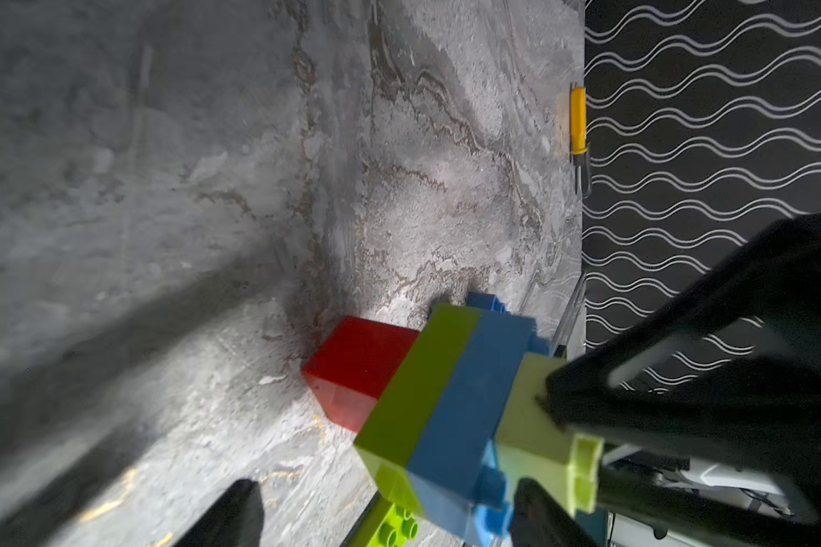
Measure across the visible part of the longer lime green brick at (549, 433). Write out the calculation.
Actual size ≈ 2.8 cm
Opposite edges: (499, 427), (603, 440)
Apparent size = √((603 - 499)² + (440 - 427)²) = 105 px
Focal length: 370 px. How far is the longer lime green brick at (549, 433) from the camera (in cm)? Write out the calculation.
Depth = focal length · actual size / apparent size = 370 · 2.8 / 105 = 9.9 cm
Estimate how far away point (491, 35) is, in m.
0.263
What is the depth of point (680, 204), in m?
0.561
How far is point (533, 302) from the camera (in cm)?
41.3
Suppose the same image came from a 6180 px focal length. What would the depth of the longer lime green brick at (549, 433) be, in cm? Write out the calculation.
Depth = focal length · actual size / apparent size = 6180 · 2.8 / 105 = 164.8 cm
